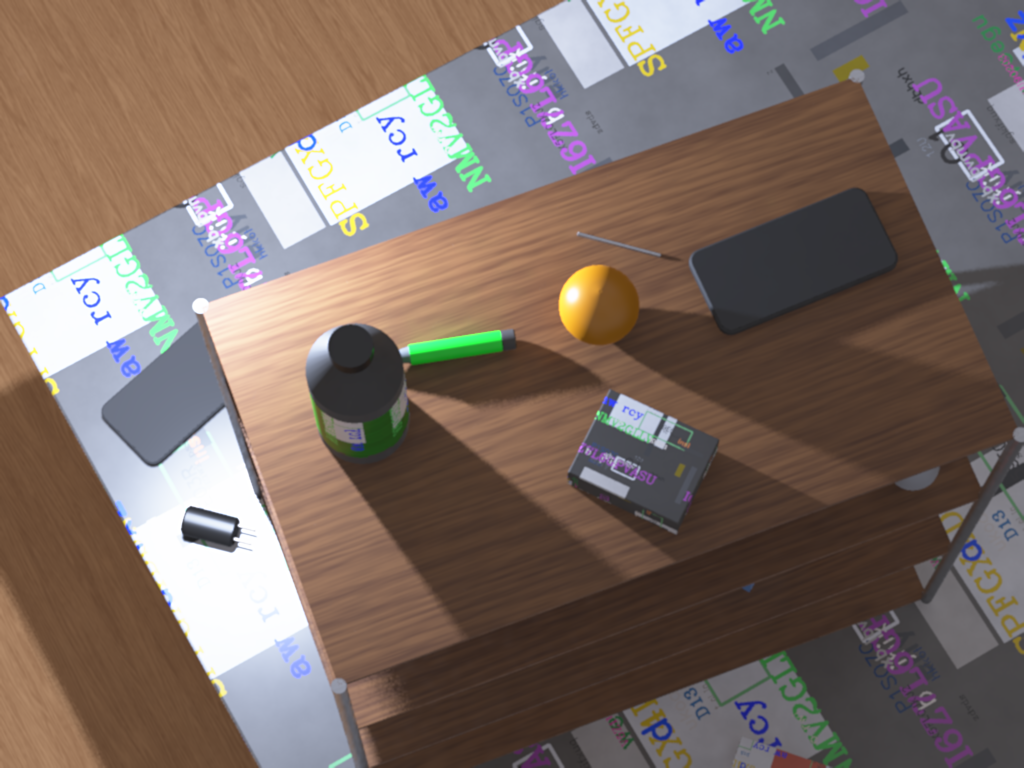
measured depth of the ball seen at [599, 305] - 193 cm
the phone seen at [167, 400] distance from lens - 245 cm
front-most of the box seen at [642, 461], the spot at [23, 289] - the box seen at [642, 461]
depth at the spot at [772, 537] - 209 cm
the spot at [712, 153] distance to camera - 202 cm
the spot at [71, 448] or the spot at [1004, 480] farther away - the spot at [71, 448]
the spot at [459, 457] z-depth - 195 cm
depth to the spot at [284, 397] - 196 cm
